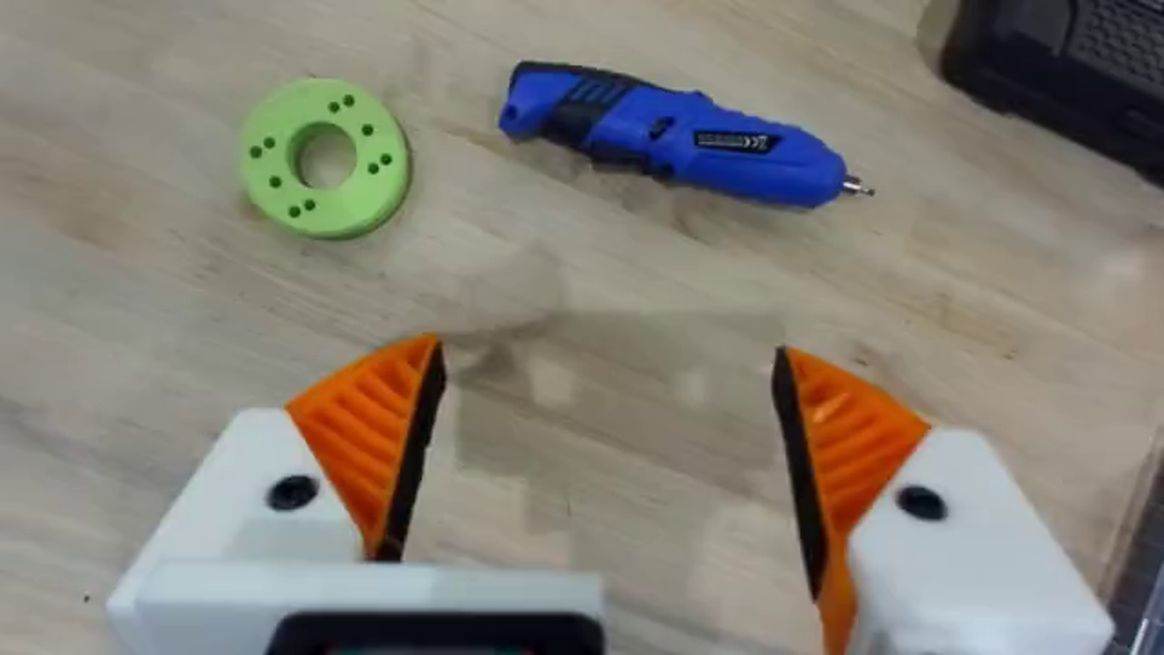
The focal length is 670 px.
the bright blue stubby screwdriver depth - 14.6in.
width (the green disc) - 3.5in.
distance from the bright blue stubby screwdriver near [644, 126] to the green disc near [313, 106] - 7.2in.
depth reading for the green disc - 14.4in.
